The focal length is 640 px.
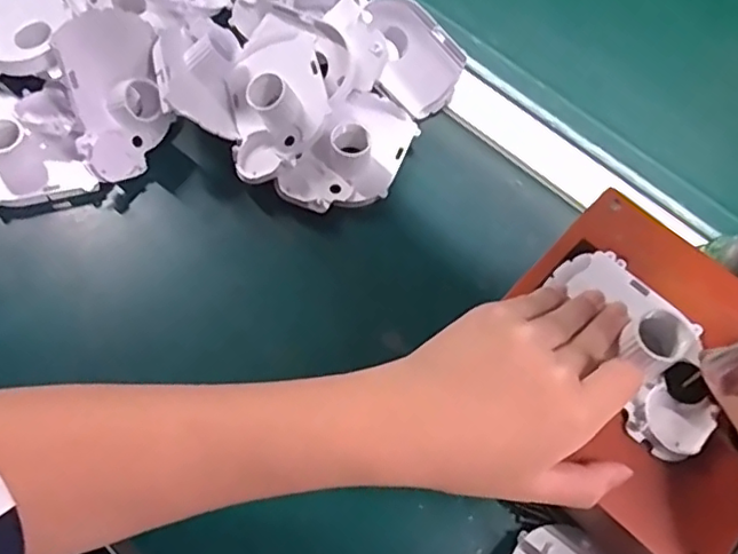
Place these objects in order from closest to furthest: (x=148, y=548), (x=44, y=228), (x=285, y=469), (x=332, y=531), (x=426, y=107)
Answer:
(x=285, y=469)
(x=148, y=548)
(x=332, y=531)
(x=44, y=228)
(x=426, y=107)

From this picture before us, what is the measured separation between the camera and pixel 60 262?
40.6cm

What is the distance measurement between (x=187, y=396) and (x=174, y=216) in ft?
0.571

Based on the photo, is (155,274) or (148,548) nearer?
(148,548)

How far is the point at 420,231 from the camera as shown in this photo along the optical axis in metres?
0.423

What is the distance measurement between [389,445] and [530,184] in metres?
0.239

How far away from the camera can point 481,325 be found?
27.7cm

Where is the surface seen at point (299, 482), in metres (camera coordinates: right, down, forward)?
(-0.030, 0.088, 0.275)

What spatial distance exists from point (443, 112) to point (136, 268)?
0.239m

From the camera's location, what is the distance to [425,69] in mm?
459

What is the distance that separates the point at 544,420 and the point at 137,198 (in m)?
0.296

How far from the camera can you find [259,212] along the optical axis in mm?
422

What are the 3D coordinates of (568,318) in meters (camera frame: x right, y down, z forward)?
(0.097, 0.020, 0.315)

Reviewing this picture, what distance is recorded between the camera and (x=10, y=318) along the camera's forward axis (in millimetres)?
396

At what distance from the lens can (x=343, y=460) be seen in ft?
0.894

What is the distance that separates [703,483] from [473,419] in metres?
0.122

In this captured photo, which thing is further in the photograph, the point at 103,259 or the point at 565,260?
the point at 103,259

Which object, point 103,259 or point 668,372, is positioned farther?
point 103,259

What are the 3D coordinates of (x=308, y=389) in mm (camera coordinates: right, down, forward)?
(-27, 50, 283)

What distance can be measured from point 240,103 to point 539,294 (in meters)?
0.242

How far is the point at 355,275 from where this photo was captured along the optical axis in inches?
16.56

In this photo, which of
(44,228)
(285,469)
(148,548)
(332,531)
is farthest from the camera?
(44,228)

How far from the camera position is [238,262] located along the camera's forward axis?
0.421 m
